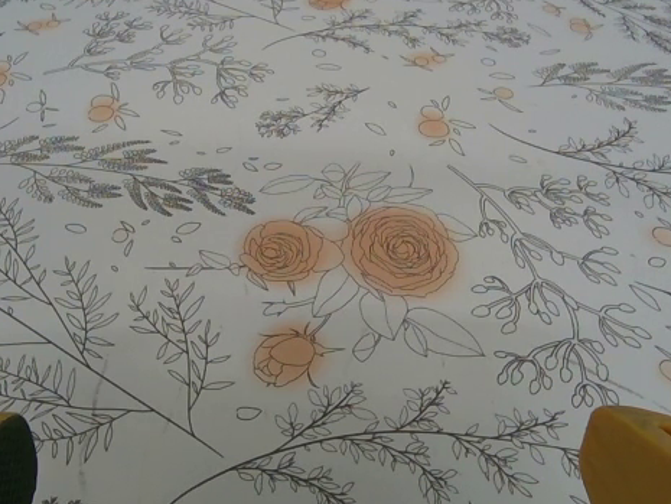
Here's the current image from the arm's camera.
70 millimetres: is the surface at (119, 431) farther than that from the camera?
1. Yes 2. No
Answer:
1
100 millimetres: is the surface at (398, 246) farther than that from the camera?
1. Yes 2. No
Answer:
1
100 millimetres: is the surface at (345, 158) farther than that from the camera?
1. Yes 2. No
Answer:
1
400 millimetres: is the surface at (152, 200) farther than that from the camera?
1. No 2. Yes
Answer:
1
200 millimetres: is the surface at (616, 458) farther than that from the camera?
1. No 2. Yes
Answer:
1
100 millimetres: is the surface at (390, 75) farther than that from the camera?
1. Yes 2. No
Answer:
1
